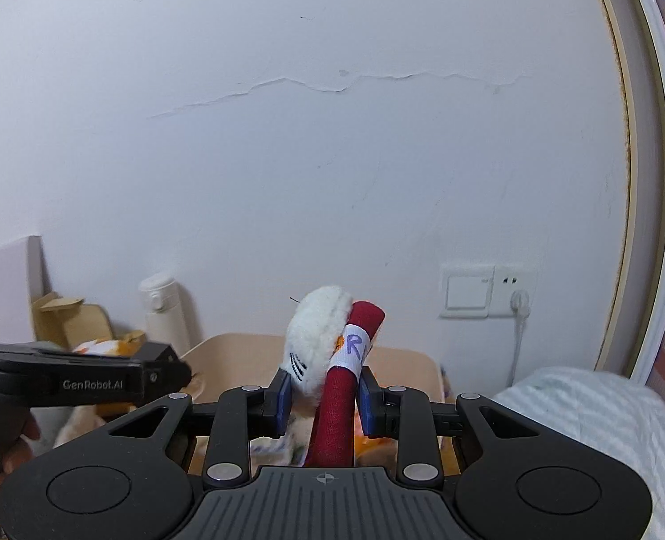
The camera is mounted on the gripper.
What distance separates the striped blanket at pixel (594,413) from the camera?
0.306 metres
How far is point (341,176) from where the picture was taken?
0.468 metres
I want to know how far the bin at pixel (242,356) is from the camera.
0.435 metres
